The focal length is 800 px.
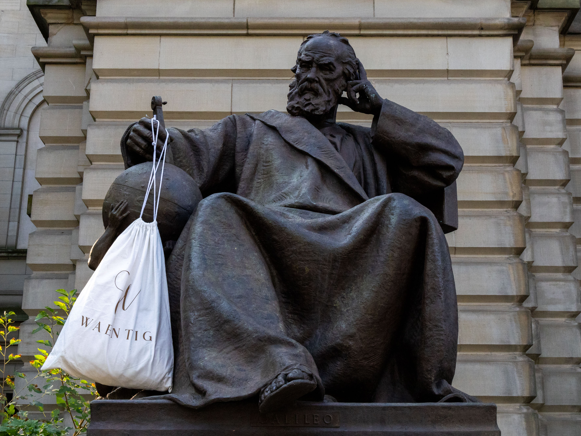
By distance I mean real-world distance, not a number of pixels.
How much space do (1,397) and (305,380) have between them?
12.7 feet

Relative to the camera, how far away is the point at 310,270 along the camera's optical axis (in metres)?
3.62

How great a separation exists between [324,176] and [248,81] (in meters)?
4.64

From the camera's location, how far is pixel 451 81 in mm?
8779

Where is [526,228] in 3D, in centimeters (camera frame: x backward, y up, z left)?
(-904, -12, -266)

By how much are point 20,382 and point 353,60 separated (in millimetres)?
6436

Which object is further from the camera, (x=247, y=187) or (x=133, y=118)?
(x=133, y=118)

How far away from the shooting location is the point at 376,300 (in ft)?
11.6

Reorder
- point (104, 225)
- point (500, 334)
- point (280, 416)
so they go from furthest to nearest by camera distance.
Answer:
point (500, 334) → point (104, 225) → point (280, 416)

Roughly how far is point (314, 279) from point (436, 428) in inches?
33.9

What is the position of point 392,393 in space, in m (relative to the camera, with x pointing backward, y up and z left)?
(-3.60, -0.79, -0.46)

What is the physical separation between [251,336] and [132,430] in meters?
0.58

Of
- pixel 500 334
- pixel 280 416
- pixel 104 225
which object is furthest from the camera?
pixel 500 334

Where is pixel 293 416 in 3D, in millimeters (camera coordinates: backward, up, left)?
(-3082, -762, -10)

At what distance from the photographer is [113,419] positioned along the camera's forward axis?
307 cm

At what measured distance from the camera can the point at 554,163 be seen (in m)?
9.24

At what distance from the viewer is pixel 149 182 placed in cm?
386

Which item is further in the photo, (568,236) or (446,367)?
(568,236)

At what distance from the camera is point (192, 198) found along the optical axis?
397 cm

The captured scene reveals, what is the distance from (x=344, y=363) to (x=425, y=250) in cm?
62

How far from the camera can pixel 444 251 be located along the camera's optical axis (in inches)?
142

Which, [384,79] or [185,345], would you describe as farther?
[384,79]

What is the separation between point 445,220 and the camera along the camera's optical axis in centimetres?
439
